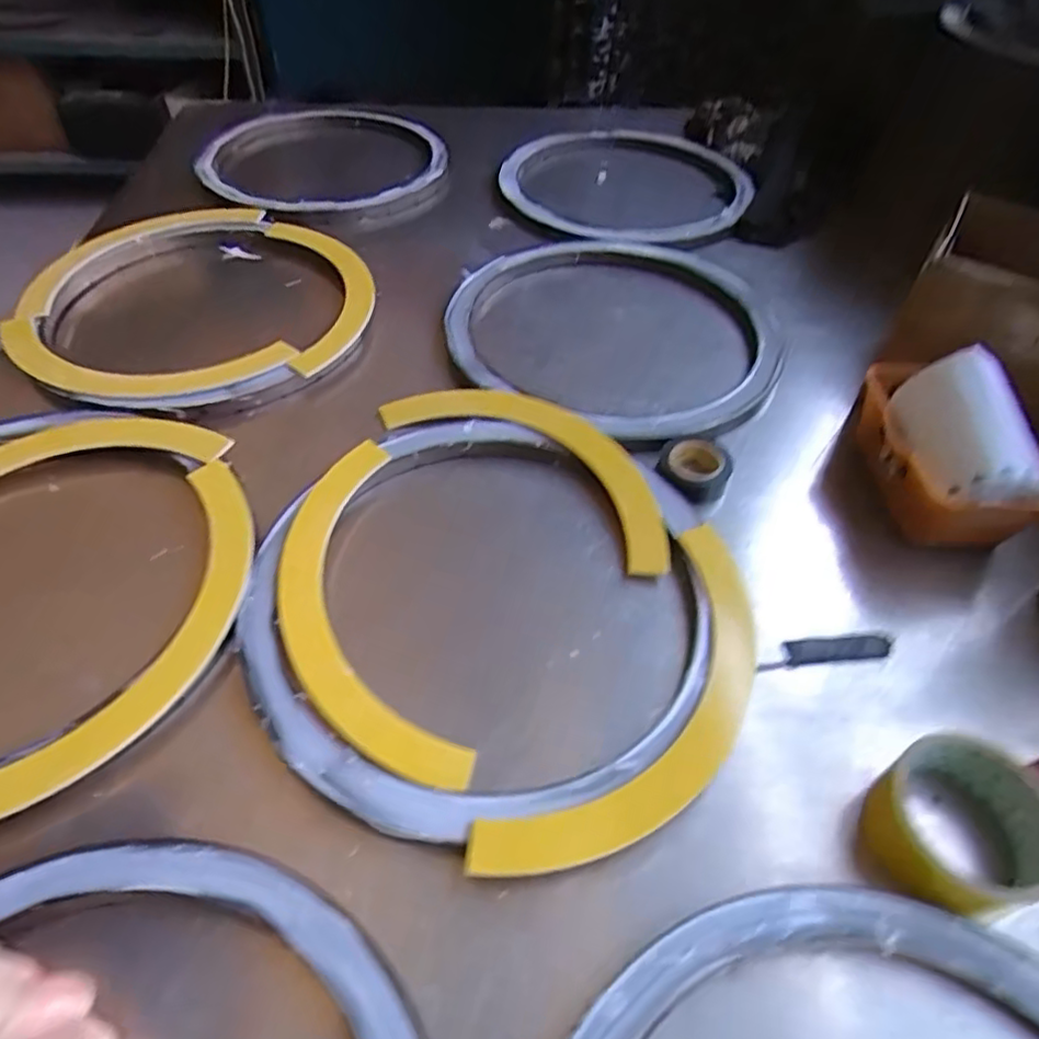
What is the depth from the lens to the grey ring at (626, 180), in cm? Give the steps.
Opposite edges: (497, 176), (753, 195)
Real span parallel to the image plane ~ 33.9 cm
Span in pixels = sqrt((753 - 497)**2 + (195 - 176)**2) = 257 px
Focal length ~ 690 px
Distance = focal length * real span / span in pixels = 690 * 33.9 / 257 = 91.0 cm
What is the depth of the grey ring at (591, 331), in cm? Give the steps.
Opposite edges: (466, 276), (771, 392)
Real span parallel to the image plane ~ 32.8 cm
Span in pixels = sqrt((771 - 466)**2 + (392 - 276)**2) = 326 px
Distance = focal length * real span / span in pixels = 690 * 32.8 / 326 = 69.4 cm
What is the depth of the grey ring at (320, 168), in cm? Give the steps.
Opposite edges: (196, 157), (448, 167)
Real span parallel to the image plane ~ 34.7 cm
Span in pixels = sqrt((448 - 196)**2 + (167 - 157)**2) = 252 px
Distance = focal length * real span / span in pixels = 690 * 34.7 / 252 = 95.0 cm
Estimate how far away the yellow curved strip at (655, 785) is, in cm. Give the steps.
Opposite edges: (716, 533), (468, 876)
Real span parallel to the image plane ~ 26.5 cm
Span in pixels = sqrt((716 - 468)**2 + (876 - 533)**2) = 423 px
Distance = focal length * real span / span in pixels = 690 * 26.5 / 423 = 43.2 cm
